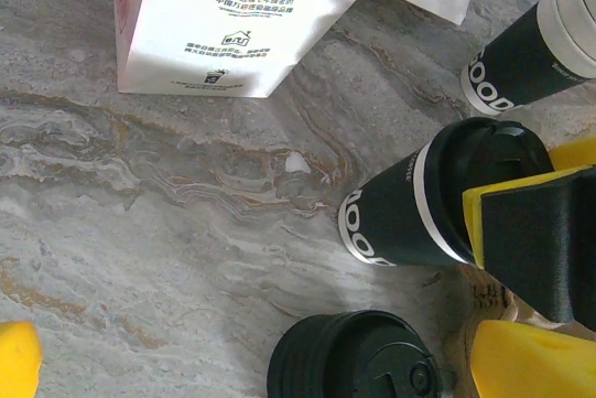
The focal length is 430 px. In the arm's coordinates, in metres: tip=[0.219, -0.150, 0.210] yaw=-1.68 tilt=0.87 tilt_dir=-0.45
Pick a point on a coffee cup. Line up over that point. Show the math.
Coffee cup: at (403, 217)
Where the gripper would land: (137, 344)
Error right in the picture ~ 0.134 m
Error up in the picture ~ 0.070 m
Picture right, in the arm's axes = (cos(yaw), sin(yaw)) = (cos(-1.68), sin(-1.68)) = (-0.109, -0.994)
Picture up, in the arm's axes = (-sin(yaw), cos(yaw)) = (0.994, -0.109)
Move = error right * picture right + error up * picture up = 0.134 * (-0.109, -0.994) + 0.070 * (0.994, -0.109) = (0.055, -0.141) m
New position = tip + move = (0.219, -0.150) + (0.055, -0.141) = (0.274, -0.291) m
Distance to move = sqrt(0.055**2 + (-0.141)**2) = 0.151 m
Lined up already (within 0.02 m)? 0.151 >= 0.02, so no
